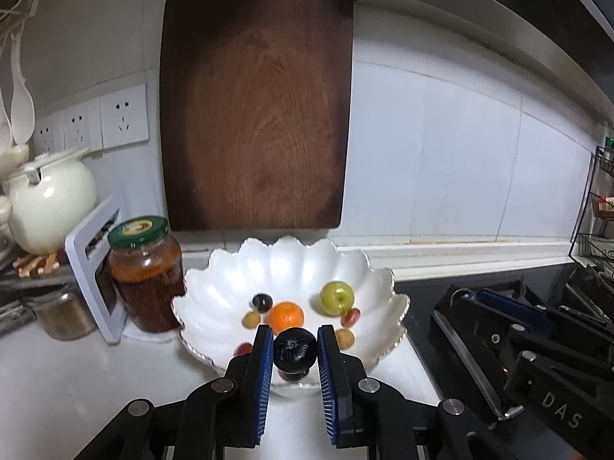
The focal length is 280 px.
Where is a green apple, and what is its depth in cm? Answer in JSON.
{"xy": [337, 294], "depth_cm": 36.2}
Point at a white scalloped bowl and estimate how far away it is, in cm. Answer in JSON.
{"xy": [286, 269], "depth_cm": 44.9}
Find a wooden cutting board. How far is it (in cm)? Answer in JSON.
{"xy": [256, 73], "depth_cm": 30.8}
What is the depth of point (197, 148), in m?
0.35
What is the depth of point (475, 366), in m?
0.28
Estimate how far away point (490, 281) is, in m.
0.46
